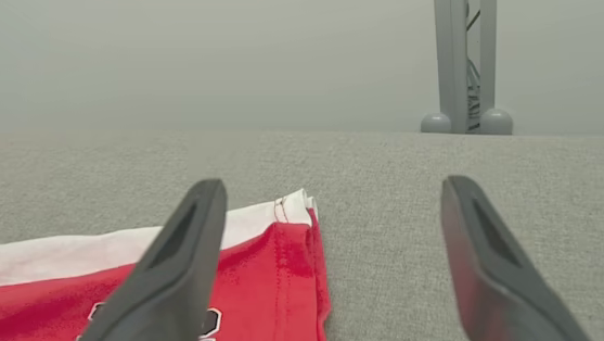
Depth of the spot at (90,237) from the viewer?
30 cm
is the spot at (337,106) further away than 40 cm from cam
yes
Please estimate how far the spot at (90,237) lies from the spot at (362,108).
47 cm
